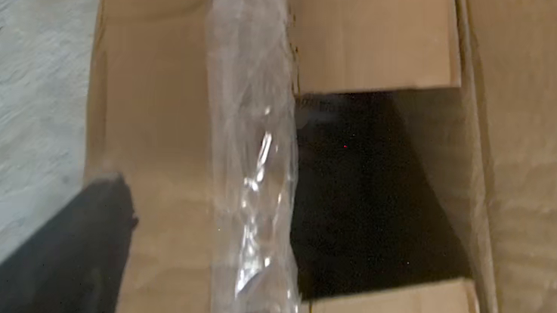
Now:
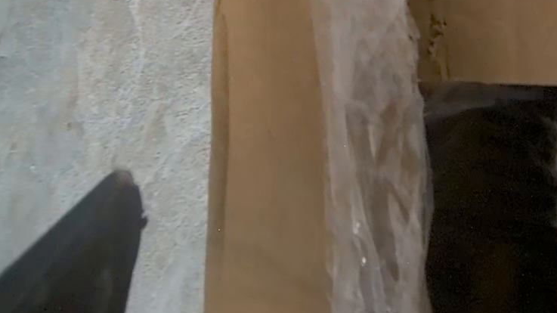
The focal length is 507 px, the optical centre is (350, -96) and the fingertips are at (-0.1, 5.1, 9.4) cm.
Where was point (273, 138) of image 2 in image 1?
[161, 157]
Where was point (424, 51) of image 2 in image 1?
[291, 67]
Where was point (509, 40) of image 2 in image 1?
[339, 60]
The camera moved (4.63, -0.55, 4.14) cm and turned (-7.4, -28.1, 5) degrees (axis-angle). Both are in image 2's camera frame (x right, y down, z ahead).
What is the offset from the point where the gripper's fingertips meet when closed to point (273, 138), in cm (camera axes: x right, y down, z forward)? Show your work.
In image 1: (161, 157)
Lens distortion: small
Without the rotation = (161, 157) rotated by (7.4, 28.1, -5) degrees = (439, 73)
Parallax in x = 439 − 273 = 166 px
Pixels from centre = 439 − 350 = 89 px
Depth = (focal length × move right − pixels from centre × move ahead) ÷ parallax = (507 × 4.63 − 89 × 4.14) ÷ 166 = (2347.41 − 368.46) ÷ 166 = 1978.95 ÷ 166 = 11.9 cm
Right of the camera ≈ -1.8 cm
Down from the camera ≈ 5.1 cm
Offset = (right, down, depth) − fingertips = (-1.8, 5.1, 11.9) − (-0.1, 5.1, 9.4) = (-1.7, 0.0, 2.5) cm
Would the fingertips close on that exact spot? no
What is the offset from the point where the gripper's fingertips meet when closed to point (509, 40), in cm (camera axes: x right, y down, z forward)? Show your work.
In image 1: (339, 60)
Lens distortion: small
Without the rotation = (339, 60) rotated by (7.4, 28.1, -5) degrees = (615, -7)
Parallax in x = 615 − 509 = 106 px
Pixels from centre = 615 − 350 = 265 px
Depth = (focal length × move right − pixels from centre × move ahead) ÷ parallax = (507 × 4.63 − 265 × 4.14) ÷ 106 = (2347.41 − 1097.1) ÷ 106 = 1250.31 ÷ 106 = 11.8 cm
Right of the camera ≈ 3.7 cm
Down from the camera ≈ 3.0 cm
Offset = (right, down, depth) − fingertips = (3.7, 3.0, 11.8) − (-0.1, 5.1, 9.4) = (3.8, -2.1, 2.4) cm
Would the fingertips close on that exact spot? no
